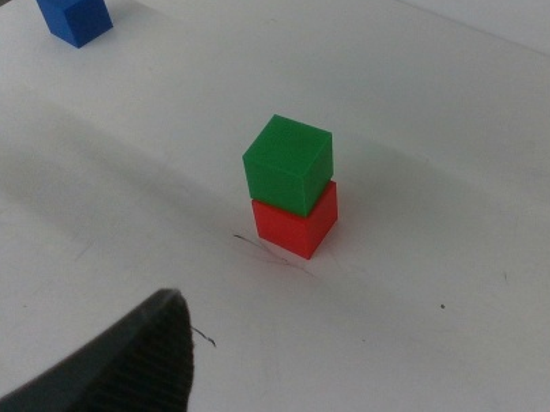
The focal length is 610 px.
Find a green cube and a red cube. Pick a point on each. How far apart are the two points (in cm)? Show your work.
Green cube: at (287, 155), depth ≈ 45.1 cm
Red cube: at (290, 230), depth ≈ 49.5 cm
Difference across the image ≈ 6.0 cm
Depth difference = 49.5 − 45.1 = 4.4 cm
Total distance = √(difference across the image² + depth difference²) = √(6.0² + 4.4²) = 7.4 cm
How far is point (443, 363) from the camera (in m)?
0.456
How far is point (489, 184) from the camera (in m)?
0.569
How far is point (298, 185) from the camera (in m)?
0.449
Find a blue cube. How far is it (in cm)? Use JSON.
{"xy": [70, 2], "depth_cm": 65.5}
